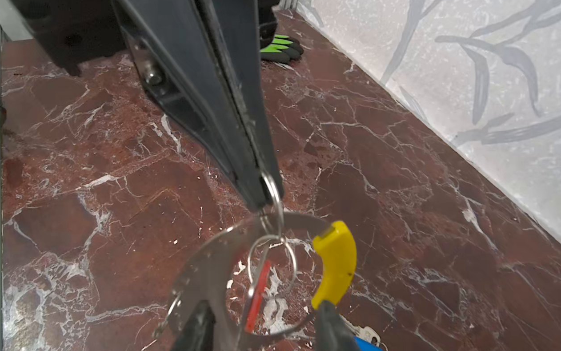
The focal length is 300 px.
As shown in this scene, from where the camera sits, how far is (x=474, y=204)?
523 mm

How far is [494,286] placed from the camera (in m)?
0.44

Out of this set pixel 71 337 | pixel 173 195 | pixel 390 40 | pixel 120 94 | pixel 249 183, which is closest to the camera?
pixel 249 183

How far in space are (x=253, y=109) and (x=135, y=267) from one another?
0.33 metres

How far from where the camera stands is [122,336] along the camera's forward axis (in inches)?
12.46

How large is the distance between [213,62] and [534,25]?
59.4 cm

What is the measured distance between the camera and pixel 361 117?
60.4 centimetres

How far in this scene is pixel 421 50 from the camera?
625mm

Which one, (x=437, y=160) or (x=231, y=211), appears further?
(x=437, y=160)

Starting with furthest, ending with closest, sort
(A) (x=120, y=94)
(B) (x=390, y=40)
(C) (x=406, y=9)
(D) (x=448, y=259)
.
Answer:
(B) (x=390, y=40) > (C) (x=406, y=9) > (A) (x=120, y=94) > (D) (x=448, y=259)

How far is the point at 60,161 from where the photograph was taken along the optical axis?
0.41m

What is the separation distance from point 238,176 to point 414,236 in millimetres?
427

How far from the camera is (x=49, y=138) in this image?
432 millimetres

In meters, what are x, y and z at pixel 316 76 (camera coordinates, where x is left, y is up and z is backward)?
(-0.078, 0.210, -0.662)

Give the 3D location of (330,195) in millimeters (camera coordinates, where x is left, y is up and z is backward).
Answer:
(-74, -27, -474)

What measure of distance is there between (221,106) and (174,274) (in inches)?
12.53

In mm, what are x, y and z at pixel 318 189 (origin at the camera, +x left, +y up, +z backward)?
(-57, -18, -477)

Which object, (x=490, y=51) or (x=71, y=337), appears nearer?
(x=71, y=337)

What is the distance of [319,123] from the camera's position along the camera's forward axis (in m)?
0.57

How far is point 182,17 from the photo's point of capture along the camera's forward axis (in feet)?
0.27

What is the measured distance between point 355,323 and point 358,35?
62.2 cm

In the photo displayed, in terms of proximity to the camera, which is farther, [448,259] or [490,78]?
[490,78]

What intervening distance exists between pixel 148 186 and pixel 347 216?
0.29 meters
